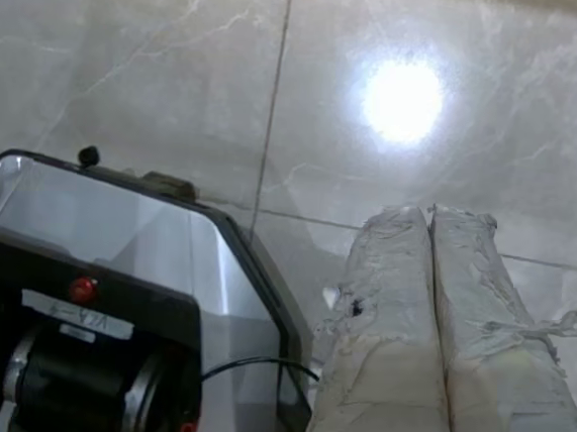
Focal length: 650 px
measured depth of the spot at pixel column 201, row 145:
970 millimetres
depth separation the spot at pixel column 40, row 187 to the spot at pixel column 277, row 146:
206 millimetres
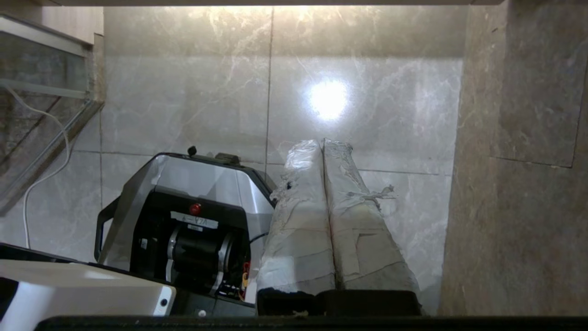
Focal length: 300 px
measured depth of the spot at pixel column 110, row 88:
1017 millimetres
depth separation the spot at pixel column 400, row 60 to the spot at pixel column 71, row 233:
213 millimetres
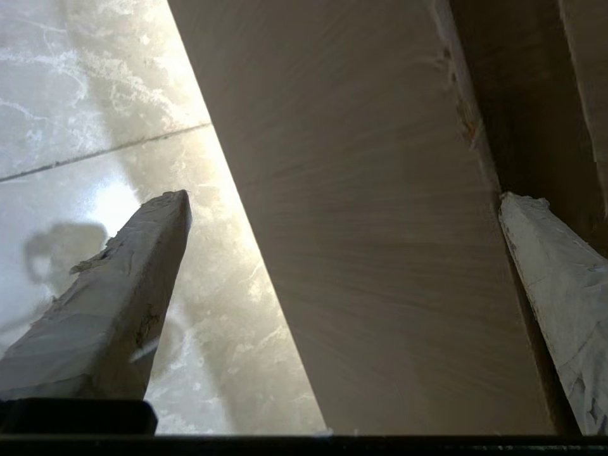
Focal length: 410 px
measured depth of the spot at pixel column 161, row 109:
544 millimetres
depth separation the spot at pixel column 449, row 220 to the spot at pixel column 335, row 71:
28 millimetres
